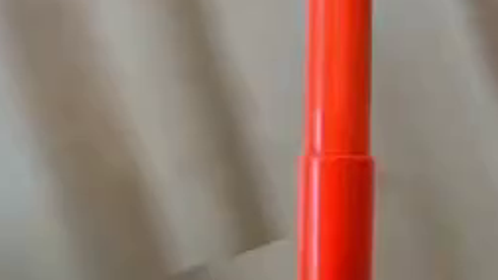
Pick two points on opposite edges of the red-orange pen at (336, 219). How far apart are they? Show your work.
Actual span ≈ 1.1 cm
Edge pixels: (298, 218), (370, 220)
Span in pixels = √((370 − 298)² + (220 − 218)²) = 72 px
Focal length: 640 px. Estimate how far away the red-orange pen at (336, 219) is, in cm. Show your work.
Distance from the camera = focal length × actual span ÷ span in pixels = 640 × 1.1 ÷ 72 = 9.8 cm
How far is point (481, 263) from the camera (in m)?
0.226
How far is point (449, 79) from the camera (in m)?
0.227
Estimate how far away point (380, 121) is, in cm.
23.2
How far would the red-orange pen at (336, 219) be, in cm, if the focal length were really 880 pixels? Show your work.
Distance from the camera = focal length × actual span ÷ span in pixels = 880 × 1.1 ÷ 72 = 13.4 cm
